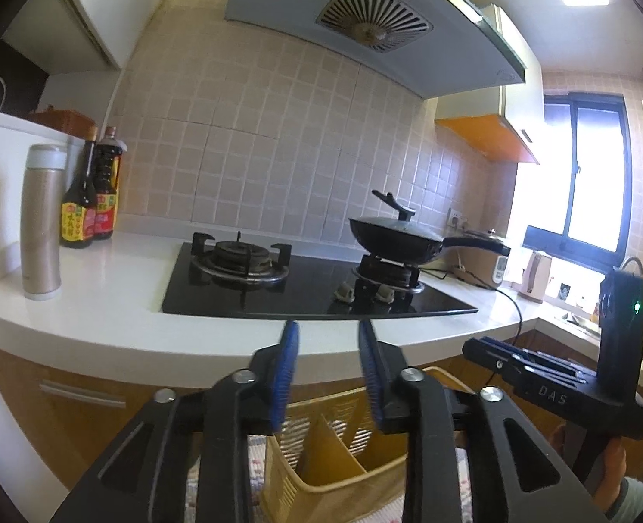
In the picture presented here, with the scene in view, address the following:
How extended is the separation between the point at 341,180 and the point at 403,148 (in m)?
0.326

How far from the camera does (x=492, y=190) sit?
4.096ft

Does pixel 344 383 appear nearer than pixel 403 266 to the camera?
Yes

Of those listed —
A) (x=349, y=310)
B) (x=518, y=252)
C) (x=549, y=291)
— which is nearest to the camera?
(x=349, y=310)

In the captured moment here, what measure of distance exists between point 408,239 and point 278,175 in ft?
1.518

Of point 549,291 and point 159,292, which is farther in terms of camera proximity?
point 549,291

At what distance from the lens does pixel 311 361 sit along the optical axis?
1.010 ft

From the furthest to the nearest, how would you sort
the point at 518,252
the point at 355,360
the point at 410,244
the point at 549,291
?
the point at 518,252, the point at 549,291, the point at 410,244, the point at 355,360

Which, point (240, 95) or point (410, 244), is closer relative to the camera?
point (410, 244)

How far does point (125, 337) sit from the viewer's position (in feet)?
0.736

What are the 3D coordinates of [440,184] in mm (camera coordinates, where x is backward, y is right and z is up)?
(-1117, 556, 361)

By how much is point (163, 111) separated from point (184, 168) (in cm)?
20.6

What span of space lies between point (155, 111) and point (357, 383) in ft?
2.872

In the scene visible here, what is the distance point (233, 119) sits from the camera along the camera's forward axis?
0.705m

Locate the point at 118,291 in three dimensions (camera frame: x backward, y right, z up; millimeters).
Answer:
(-310, -307, -45)

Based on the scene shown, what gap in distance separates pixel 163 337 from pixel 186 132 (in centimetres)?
66.5

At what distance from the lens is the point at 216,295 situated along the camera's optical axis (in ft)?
1.303

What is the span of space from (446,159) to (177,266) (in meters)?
1.187

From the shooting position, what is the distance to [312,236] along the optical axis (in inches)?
36.55

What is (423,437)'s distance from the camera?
5.4cm

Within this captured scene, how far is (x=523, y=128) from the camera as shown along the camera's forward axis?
783mm

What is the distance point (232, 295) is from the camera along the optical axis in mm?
412

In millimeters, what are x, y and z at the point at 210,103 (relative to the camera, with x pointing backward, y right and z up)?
(-657, -346, 483)
